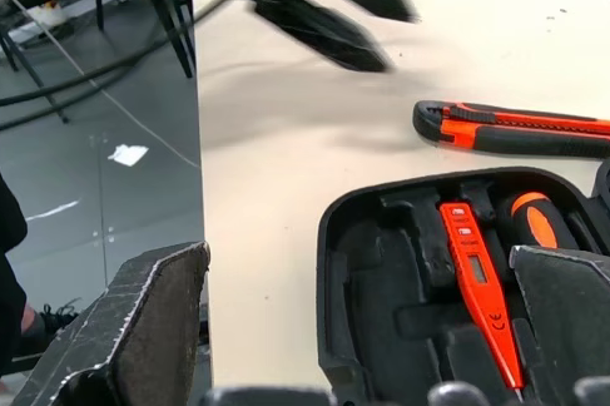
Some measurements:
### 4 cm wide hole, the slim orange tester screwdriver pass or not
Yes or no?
yes

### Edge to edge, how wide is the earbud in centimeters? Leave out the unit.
not in frame

